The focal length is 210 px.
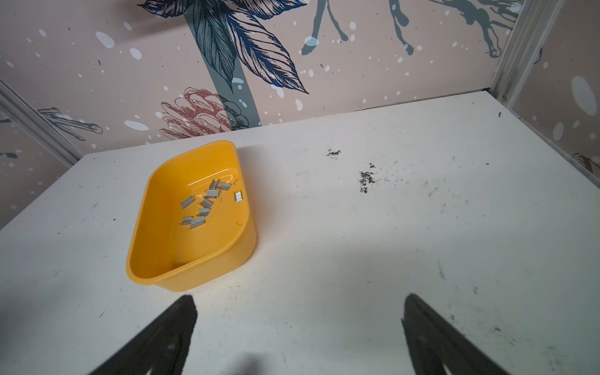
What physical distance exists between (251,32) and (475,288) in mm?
549

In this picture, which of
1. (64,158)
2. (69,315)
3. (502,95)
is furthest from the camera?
(64,158)

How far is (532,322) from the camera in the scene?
20.1 cm

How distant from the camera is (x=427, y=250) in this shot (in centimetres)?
26.4

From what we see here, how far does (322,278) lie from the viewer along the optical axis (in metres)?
0.267

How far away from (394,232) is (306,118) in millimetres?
372

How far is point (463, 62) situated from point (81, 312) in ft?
2.640

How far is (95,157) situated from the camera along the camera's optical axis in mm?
634

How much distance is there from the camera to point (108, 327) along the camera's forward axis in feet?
0.927

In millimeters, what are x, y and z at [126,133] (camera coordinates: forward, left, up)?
(625, 513, 141)

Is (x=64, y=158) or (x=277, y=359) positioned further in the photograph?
(x=64, y=158)

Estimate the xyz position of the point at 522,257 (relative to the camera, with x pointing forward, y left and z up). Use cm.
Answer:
(23.8, -25.2, -7.7)

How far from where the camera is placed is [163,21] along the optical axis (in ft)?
1.456

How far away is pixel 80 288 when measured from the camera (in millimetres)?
332

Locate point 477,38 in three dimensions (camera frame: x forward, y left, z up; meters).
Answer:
(0.423, -0.359, 0.274)

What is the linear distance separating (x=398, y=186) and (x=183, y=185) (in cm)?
40.4

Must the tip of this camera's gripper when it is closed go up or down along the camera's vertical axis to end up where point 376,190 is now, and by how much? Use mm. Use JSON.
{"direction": "up", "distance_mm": 41}

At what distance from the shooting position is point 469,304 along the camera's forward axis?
220mm

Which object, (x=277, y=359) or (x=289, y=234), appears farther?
(x=289, y=234)

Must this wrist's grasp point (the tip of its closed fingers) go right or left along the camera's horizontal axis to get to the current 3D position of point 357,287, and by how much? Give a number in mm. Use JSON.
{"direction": "right", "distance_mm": 71}

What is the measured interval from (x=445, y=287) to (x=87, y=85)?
843mm

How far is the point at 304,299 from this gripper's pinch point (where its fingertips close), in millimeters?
181

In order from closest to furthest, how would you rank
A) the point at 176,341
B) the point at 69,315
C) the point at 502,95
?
the point at 176,341
the point at 69,315
the point at 502,95

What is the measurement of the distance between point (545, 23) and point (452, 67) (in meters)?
0.135

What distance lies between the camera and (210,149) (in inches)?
16.37

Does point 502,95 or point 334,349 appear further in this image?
point 502,95

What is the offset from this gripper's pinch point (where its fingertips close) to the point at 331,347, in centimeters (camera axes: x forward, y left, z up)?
(12.5, -3.5, -10.9)
